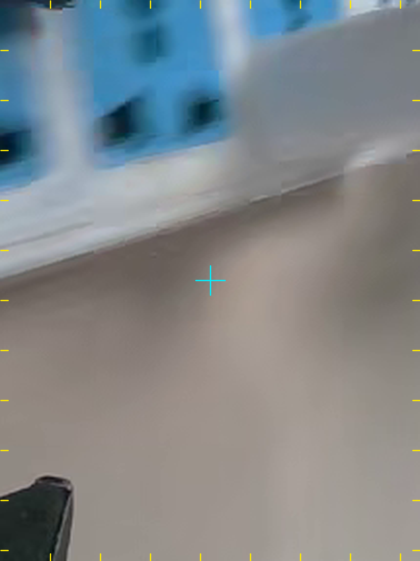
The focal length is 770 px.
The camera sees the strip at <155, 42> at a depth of 4 in.
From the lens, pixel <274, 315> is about 7 in away.
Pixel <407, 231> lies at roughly 9 in from the camera.
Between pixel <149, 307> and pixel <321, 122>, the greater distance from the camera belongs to pixel <149, 307>.
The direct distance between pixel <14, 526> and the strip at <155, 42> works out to 3 in.
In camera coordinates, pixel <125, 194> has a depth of 4 in.
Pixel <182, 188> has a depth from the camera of 5 in.
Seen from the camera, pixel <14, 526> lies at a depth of 4 in.
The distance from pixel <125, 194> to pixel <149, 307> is 2 in.
